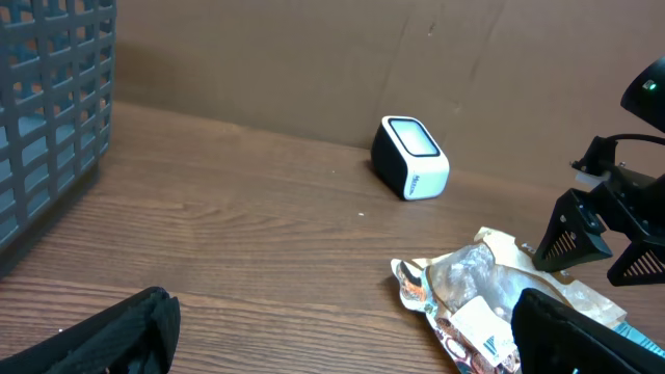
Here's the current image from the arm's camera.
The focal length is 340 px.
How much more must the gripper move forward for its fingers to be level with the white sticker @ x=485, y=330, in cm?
about 13.1 centimeters

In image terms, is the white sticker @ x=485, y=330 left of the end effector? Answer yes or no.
no

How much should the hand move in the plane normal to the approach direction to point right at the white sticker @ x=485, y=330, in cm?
right 12.9 centimeters, then down 16.2 centimeters

